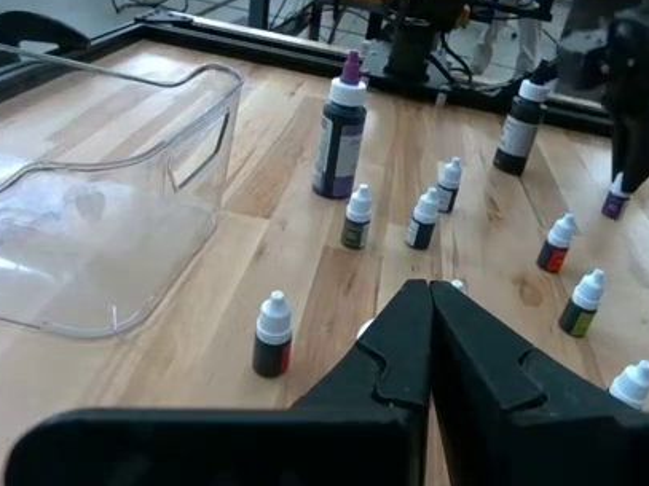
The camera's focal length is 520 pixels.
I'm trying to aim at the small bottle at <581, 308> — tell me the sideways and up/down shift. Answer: 113 mm right and 112 mm down, then it's aligned.
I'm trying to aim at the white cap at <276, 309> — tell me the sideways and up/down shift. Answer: 65 mm left and 71 mm down, then it's aligned.
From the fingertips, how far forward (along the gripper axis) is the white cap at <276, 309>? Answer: Still 123 mm.
